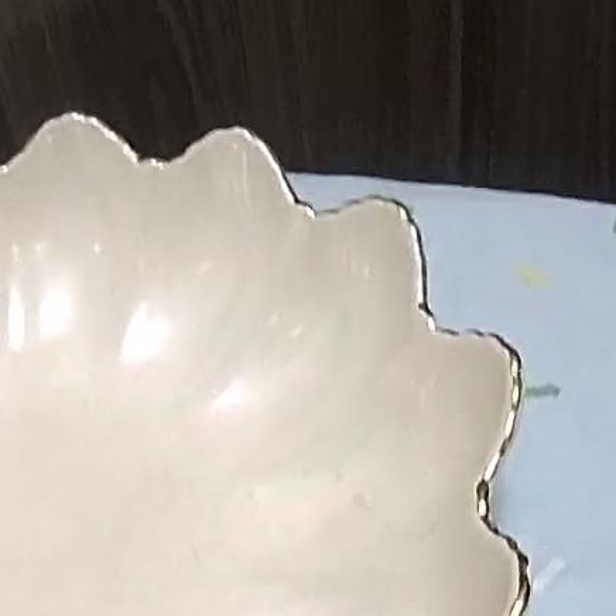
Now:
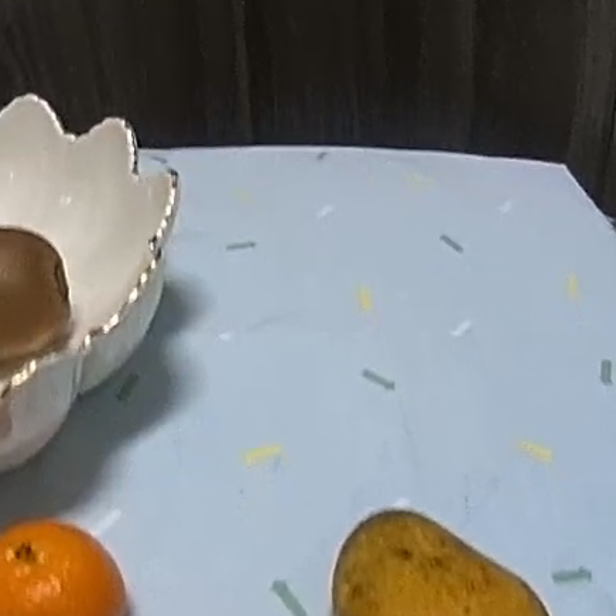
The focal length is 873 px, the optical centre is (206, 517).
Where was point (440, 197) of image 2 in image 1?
out of view
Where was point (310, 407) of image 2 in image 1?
out of view
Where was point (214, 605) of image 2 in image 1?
out of view
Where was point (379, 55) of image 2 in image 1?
out of view
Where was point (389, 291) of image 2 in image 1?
out of view
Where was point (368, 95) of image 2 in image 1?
out of view
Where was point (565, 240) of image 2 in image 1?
out of view
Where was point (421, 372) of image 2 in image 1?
out of view
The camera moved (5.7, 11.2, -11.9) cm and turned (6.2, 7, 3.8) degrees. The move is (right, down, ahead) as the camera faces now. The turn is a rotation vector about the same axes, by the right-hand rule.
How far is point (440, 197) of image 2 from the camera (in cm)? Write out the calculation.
Same point in image 1: out of view, so can't triangulate
Estimated depth ≈ 43.2 cm
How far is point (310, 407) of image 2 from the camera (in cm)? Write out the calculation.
Same point in image 1: out of view, so can't triangulate
Estimated depth ≈ 32.4 cm
